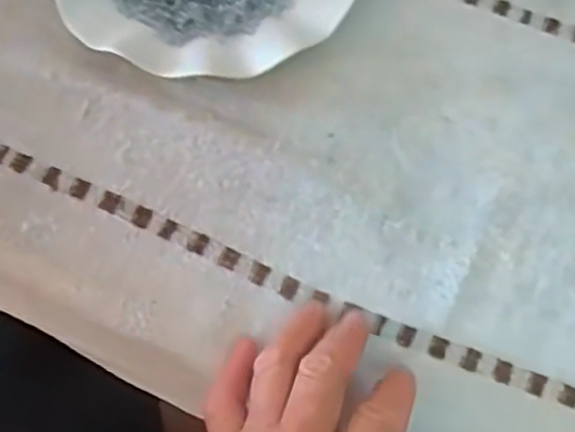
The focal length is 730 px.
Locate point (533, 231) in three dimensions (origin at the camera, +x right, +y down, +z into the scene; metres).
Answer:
(0.130, 0.008, 0.400)

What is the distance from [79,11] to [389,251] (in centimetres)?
21.1

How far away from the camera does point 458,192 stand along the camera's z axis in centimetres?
40.2

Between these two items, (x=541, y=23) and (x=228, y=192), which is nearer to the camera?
(x=228, y=192)

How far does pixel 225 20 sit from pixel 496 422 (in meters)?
0.255

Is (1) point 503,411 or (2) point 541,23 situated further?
(2) point 541,23

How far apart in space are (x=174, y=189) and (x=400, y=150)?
12.6 cm

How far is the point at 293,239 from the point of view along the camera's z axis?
1.274ft

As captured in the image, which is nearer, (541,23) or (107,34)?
(107,34)

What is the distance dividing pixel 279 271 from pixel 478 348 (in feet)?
0.355

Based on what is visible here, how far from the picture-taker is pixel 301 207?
39.2 centimetres

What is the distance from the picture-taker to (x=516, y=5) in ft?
1.433

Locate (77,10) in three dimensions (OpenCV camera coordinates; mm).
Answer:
(-115, -112, 389)

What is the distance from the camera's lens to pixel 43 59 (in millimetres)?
393

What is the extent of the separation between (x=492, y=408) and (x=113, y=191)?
0.734 feet

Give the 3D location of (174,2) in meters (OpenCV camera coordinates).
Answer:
(-0.063, -0.119, 0.403)

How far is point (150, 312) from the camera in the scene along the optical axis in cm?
37.1

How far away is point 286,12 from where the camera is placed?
41.1cm

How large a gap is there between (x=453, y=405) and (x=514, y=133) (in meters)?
0.151

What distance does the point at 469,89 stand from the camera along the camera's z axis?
0.423m

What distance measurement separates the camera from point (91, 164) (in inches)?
15.28
